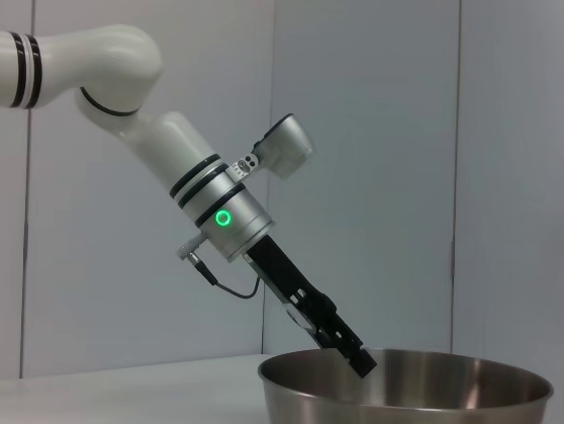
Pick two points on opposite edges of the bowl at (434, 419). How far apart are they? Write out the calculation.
Physical size ≈ 18.5 cm
Edges: (270, 417), (542, 417)
Size in the image = 542 - 270 = 272 px
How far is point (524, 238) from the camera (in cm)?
70.7
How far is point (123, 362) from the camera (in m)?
0.93
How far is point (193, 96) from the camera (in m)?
0.97
